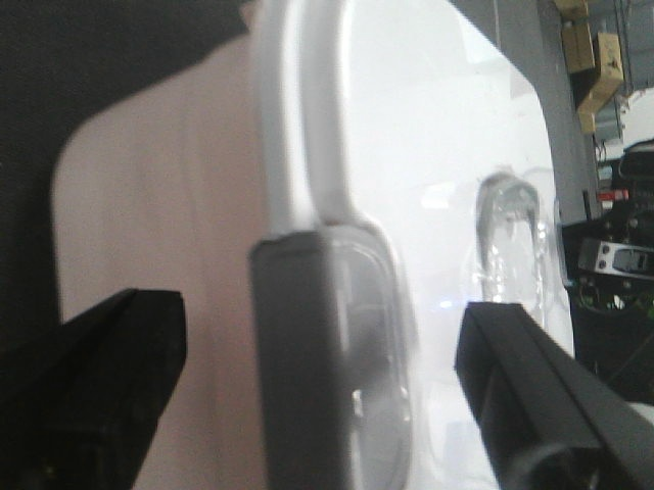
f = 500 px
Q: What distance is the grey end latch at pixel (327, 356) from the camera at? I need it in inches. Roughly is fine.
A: about 4 inches
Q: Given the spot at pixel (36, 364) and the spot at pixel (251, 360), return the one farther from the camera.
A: the spot at pixel (251, 360)
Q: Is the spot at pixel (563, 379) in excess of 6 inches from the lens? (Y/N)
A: N
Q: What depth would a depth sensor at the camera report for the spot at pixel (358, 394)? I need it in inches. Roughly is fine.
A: about 4 inches
